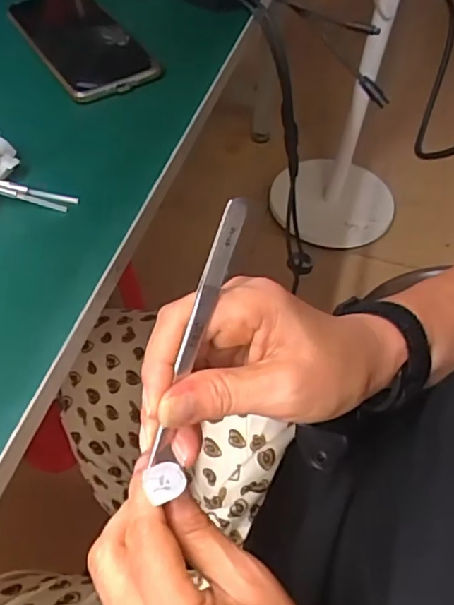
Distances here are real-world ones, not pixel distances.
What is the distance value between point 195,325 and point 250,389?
0.04 meters

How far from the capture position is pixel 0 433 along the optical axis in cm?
27.0

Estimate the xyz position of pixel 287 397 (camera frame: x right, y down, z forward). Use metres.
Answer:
(0.026, 0.041, 0.250)

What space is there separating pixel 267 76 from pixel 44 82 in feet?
3.17

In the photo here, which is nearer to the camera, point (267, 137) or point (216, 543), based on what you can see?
point (216, 543)

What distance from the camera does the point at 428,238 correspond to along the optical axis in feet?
4.30

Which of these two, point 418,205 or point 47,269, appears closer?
point 47,269

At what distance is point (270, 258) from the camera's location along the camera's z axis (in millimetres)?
1374

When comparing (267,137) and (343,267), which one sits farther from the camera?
(267,137)

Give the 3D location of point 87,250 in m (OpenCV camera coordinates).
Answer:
(-0.086, -0.032, 0.339)

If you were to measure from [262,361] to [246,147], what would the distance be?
1.29m

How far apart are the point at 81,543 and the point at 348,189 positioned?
1.00m

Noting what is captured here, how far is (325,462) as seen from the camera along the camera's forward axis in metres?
0.34

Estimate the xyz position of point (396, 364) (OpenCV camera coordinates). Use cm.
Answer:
(8.8, 3.2, 30.1)

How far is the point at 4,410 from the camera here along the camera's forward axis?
0.28 m

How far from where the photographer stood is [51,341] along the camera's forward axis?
11.74 inches

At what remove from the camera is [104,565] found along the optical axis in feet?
0.82

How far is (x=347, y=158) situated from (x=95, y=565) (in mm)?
1231

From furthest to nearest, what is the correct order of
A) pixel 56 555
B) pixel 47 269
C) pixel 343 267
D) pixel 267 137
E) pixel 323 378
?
pixel 267 137, pixel 343 267, pixel 56 555, pixel 47 269, pixel 323 378

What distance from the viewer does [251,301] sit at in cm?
25.4

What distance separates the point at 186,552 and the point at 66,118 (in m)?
0.32

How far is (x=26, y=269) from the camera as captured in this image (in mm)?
326

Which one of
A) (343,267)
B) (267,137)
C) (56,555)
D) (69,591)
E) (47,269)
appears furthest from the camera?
(267,137)
